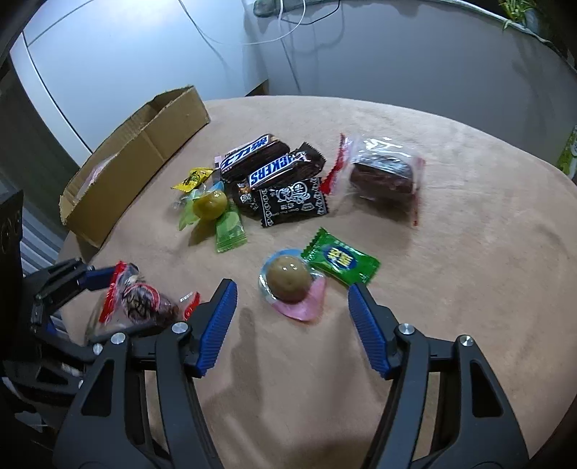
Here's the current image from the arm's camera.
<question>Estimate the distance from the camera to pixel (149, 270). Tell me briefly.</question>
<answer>Somewhere near 16.5 cm.</answer>
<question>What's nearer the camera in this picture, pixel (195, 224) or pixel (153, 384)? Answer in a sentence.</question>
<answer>That would be pixel (153, 384).</answer>
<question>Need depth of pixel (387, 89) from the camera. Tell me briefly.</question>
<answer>51.7 cm.</answer>
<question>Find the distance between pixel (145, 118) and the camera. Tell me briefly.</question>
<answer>31.7 cm, roughly.</answer>
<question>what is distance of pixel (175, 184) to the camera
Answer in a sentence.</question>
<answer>The camera is 22.3 cm from pixel (175, 184).</answer>
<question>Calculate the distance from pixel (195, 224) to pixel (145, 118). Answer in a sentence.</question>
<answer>My estimate is 31.4 cm.</answer>
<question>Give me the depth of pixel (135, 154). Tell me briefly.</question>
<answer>Somewhere near 20.7 cm.</answer>
